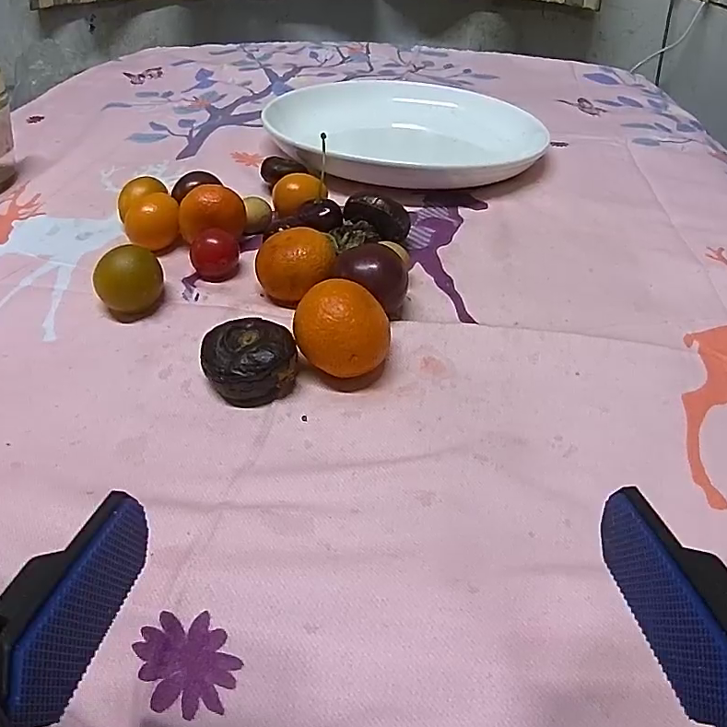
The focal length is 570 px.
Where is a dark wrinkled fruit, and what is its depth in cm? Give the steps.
Location: (250, 363)
Edge pixels: (200, 362), (298, 362)
Size in pixels = 298 - 200 = 98 px
Physical size ≈ 4.4 cm
Distance = focal length × physical size / size in pixels = 570 × 4.4 / 98 = 25.6 cm
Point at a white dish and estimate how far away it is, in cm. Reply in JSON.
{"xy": [406, 134], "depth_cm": 52.0}
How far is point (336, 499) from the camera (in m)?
0.201
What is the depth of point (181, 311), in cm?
29.7
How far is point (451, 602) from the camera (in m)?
0.166
